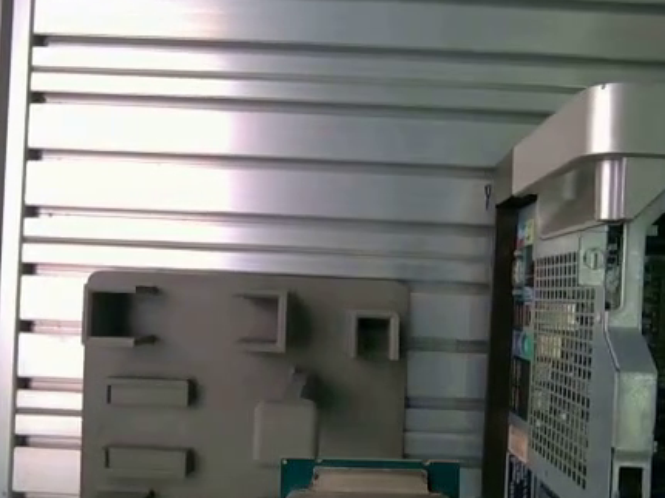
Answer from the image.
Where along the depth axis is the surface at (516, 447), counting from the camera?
37.6 cm
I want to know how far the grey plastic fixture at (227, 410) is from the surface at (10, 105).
26.1 cm
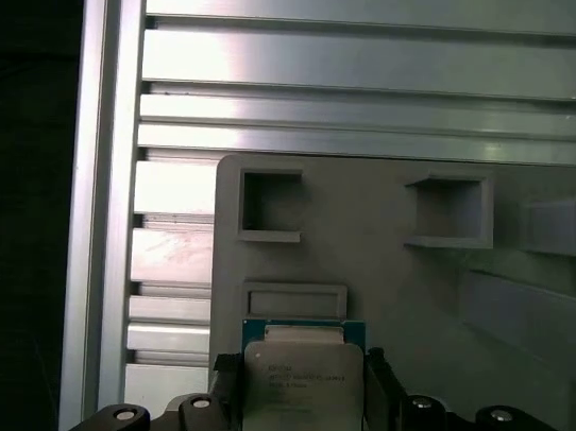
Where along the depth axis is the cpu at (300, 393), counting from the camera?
14.9 cm
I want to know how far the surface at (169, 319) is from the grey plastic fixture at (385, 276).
12.8 cm
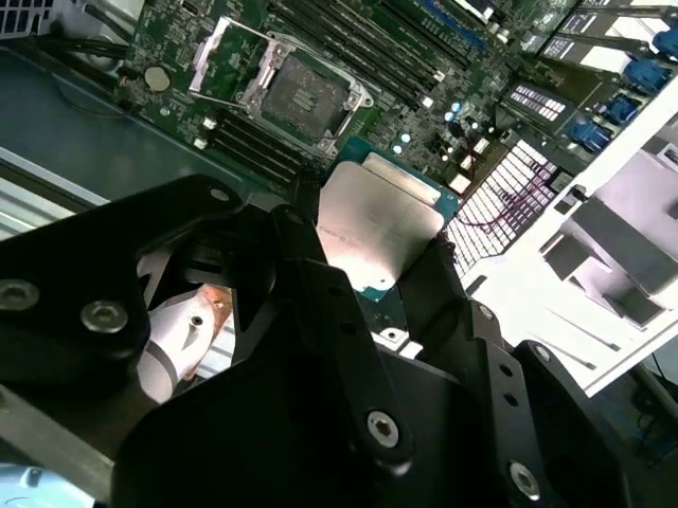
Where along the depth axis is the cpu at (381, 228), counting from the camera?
14.6 cm
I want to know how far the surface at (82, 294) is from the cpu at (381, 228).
9.9 cm
